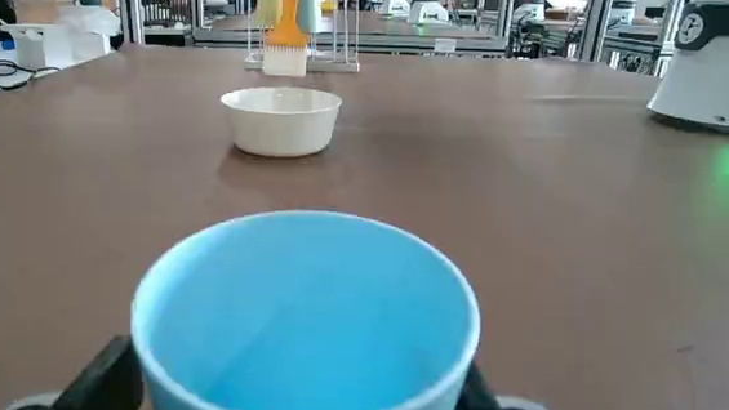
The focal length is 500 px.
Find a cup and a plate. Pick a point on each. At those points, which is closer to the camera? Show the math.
Cup: pixel (306, 344), depth ~ 15.6 cm
Plate: pixel (280, 119), depth ~ 44.5 cm
Comparison: 15.6 < 44.5
Answer: cup
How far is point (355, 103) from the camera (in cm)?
70.5
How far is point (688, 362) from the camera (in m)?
0.216
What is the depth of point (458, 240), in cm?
32.2
